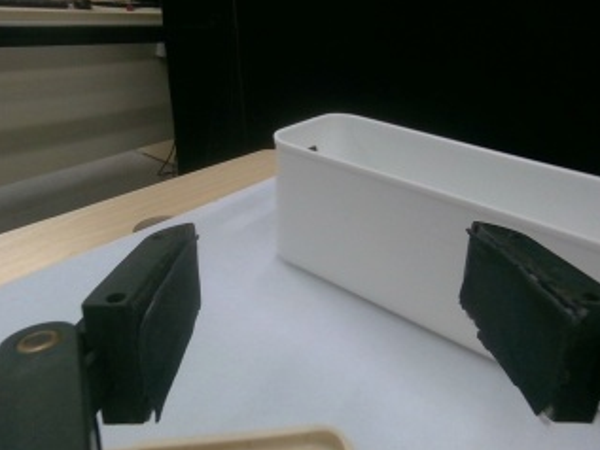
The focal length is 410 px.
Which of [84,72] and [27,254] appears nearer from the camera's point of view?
[27,254]

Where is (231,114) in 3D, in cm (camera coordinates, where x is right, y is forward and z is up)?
(-22.1, 132.6, 35.8)

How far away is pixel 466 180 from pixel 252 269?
0.533 ft

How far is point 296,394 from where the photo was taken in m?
0.207

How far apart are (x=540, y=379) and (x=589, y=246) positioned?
0.135 metres

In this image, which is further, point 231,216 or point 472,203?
point 231,216

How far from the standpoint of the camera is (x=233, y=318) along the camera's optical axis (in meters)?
0.249

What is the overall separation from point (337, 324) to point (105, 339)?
20.0 centimetres

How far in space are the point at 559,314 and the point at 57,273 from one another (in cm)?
28.3

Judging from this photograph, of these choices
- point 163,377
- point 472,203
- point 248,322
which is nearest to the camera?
point 163,377

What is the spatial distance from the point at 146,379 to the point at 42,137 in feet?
4.823

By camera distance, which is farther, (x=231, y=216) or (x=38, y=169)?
(x=38, y=169)

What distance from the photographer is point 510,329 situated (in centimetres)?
8.3

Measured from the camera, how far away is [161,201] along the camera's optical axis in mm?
399

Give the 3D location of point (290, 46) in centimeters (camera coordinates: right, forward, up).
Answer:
(-2.7, 114.7, 50.0)

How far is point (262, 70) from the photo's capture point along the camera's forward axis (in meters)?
1.250

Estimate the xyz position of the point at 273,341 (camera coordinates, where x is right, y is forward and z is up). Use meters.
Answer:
(-0.015, 0.236, -0.067)

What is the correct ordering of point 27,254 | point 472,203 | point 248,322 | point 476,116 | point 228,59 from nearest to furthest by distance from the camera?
point 472,203 < point 248,322 < point 27,254 < point 476,116 < point 228,59

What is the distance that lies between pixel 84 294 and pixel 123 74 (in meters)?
1.379

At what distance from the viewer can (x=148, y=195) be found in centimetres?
41.0

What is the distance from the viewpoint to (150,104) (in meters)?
1.546

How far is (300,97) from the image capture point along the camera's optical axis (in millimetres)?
1185

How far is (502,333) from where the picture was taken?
0.285ft
